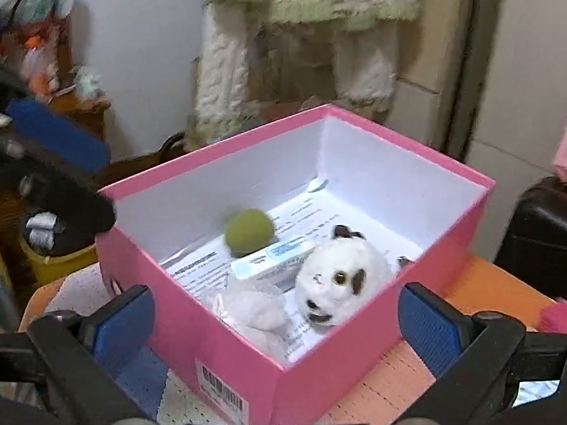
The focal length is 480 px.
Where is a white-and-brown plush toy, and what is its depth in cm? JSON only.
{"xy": [342, 275], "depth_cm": 35.9}
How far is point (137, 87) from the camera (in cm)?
158.9
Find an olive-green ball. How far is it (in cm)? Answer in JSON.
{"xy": [249, 231], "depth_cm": 44.4}
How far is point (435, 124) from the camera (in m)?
1.319
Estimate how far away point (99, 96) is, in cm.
117.3
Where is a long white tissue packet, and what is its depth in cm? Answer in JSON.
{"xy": [272, 257], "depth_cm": 39.9}
